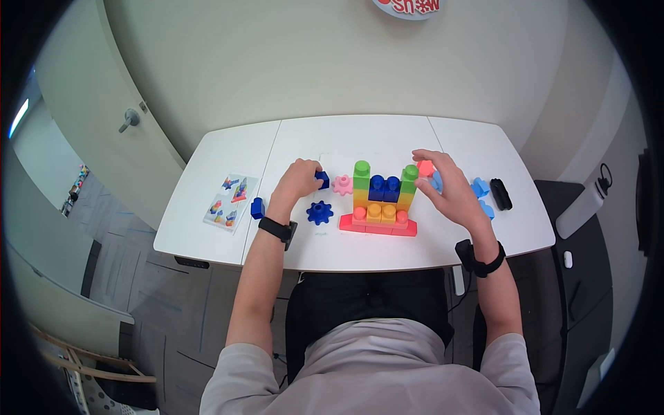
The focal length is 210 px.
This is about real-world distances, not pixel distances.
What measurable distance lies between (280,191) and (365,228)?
8.52 inches

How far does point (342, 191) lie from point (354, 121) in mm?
341

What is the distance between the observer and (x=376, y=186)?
0.422m

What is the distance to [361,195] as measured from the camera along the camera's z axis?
442 mm

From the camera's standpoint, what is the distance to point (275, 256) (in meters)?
0.399

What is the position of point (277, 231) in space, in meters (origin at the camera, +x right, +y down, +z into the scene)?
(-0.100, 0.056, 0.407)

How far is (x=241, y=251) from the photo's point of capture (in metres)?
0.526

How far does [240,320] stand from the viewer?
0.991 feet

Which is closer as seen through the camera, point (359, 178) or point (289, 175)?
point (359, 178)

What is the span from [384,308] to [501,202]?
18.80 inches

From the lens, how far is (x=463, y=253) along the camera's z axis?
0.348 meters

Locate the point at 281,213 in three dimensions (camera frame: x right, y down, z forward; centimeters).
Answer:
(-9.5, 2.2, 41.7)

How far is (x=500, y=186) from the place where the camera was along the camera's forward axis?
0.523 meters

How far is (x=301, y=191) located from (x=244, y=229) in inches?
9.14

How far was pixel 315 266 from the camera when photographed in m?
0.505

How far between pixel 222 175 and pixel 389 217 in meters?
0.576

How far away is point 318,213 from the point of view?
541 millimetres

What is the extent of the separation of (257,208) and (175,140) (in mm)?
839

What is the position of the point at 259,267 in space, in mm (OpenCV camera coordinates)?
(-132, 123, 376)
